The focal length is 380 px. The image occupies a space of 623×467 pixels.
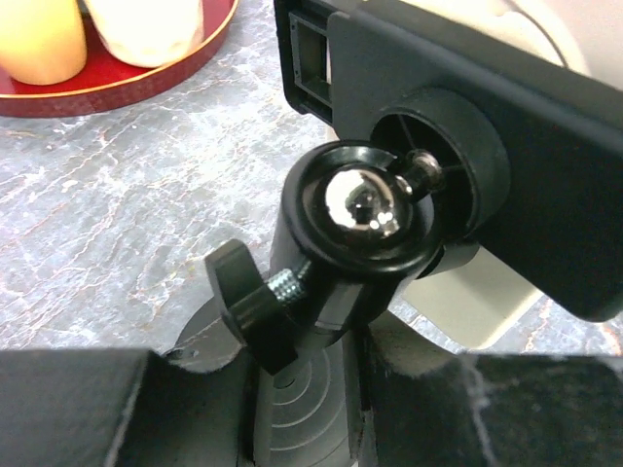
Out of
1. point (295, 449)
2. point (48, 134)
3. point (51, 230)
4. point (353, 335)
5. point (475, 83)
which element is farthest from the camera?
point (48, 134)

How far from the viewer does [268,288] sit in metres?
0.076

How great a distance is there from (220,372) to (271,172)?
23.0cm

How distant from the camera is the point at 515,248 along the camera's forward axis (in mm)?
82

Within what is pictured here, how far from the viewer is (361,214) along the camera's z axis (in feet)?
0.226

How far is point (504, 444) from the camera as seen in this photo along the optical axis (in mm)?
30

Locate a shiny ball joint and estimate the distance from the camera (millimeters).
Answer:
(361, 208), 69 millimeters

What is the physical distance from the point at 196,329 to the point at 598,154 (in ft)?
0.632

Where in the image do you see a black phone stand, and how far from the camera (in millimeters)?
[336, 292], 72 millimeters

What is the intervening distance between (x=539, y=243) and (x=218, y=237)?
203 millimetres

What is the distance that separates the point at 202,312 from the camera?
0.688 feet

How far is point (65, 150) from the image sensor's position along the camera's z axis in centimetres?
26.8

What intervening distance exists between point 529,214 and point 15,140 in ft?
1.069

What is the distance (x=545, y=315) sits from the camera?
9.73 inches

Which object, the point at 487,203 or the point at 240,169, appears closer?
the point at 487,203

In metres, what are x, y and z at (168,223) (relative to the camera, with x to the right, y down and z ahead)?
(-0.097, -0.008, 0.249)

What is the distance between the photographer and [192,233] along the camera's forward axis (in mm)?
247

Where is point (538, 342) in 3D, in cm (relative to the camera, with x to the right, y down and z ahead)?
(13.9, 6.8, 23.7)

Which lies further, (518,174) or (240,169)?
(240,169)

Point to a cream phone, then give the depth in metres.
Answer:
[477, 302], 0.115 metres
